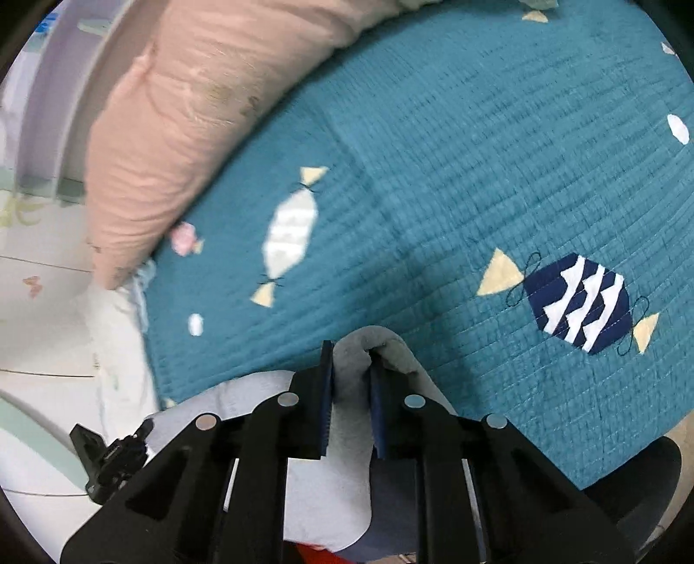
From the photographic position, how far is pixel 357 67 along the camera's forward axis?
0.251m

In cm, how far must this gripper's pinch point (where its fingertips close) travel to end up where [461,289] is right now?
10.8

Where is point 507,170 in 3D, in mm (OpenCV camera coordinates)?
(130, -91, 169)

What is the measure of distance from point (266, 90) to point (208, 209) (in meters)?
0.220

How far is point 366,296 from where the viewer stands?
23.0cm

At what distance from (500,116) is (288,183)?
240 mm

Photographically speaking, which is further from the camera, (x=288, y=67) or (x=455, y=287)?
(x=288, y=67)

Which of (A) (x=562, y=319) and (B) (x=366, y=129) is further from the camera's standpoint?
(B) (x=366, y=129)

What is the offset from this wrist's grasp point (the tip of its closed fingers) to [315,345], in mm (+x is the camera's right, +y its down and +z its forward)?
(-30, 24, 124)

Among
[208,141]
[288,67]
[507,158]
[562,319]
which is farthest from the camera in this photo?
[208,141]

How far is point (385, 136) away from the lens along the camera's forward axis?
227 millimetres

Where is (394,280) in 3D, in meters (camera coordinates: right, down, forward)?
(0.041, -0.003, 0.217)

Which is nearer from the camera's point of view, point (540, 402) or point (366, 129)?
point (540, 402)

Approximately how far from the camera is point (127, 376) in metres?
0.464

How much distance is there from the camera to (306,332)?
26.0 centimetres

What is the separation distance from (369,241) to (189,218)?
1.232 ft

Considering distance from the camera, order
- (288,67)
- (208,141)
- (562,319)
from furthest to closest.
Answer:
(208,141) > (288,67) > (562,319)

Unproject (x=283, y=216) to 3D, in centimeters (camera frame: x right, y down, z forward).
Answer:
(-7.1, -7.7, 29.3)

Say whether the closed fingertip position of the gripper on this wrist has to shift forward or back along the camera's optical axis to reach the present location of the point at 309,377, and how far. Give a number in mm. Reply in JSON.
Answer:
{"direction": "back", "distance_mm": 37}

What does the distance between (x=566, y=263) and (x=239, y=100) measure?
37.8cm

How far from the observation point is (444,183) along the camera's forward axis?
19.7 cm

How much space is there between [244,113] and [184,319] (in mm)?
349

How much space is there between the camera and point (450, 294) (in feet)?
0.622

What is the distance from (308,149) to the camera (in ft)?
0.924

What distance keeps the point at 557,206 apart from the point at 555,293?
66 millimetres

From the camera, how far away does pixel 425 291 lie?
0.201m

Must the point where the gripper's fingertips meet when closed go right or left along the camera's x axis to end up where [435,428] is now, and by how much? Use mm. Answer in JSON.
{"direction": "right", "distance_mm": 25}
